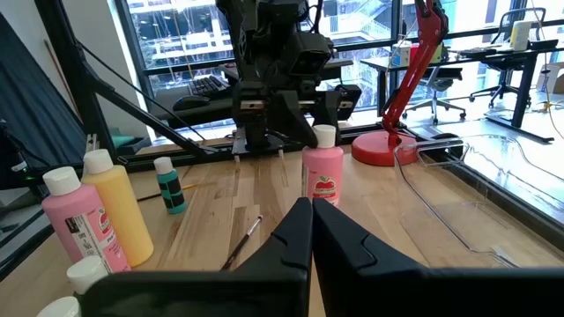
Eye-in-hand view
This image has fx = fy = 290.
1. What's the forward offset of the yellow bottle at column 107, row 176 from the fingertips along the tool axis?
Something like 220 millimeters.
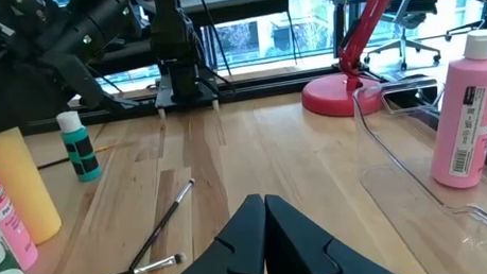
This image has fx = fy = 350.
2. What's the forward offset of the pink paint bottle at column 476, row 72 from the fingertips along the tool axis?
Something like 231 millimeters.
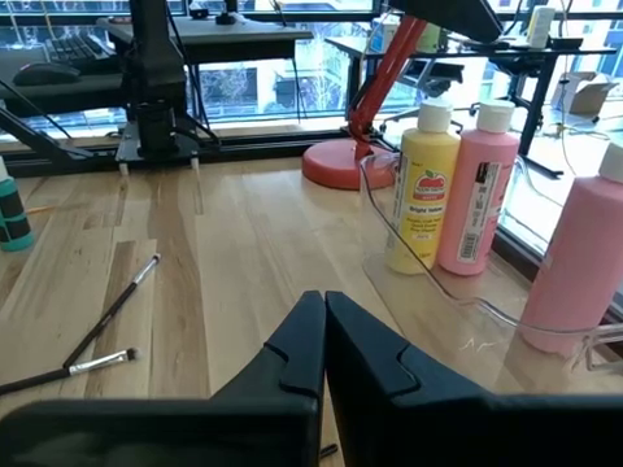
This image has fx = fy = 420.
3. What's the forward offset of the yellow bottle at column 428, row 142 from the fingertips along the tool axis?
Something like 261 millimeters.
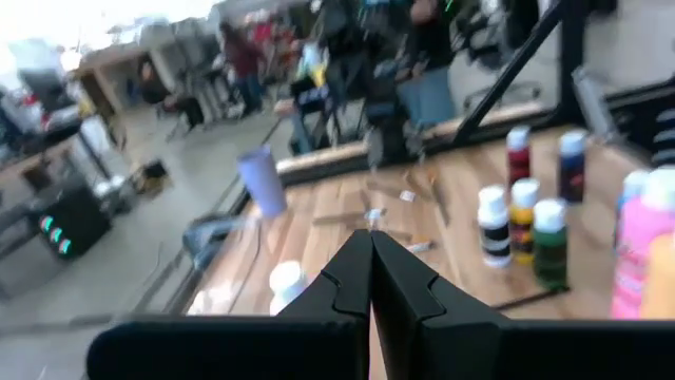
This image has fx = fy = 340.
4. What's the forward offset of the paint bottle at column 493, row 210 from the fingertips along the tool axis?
Something like 264 millimeters.
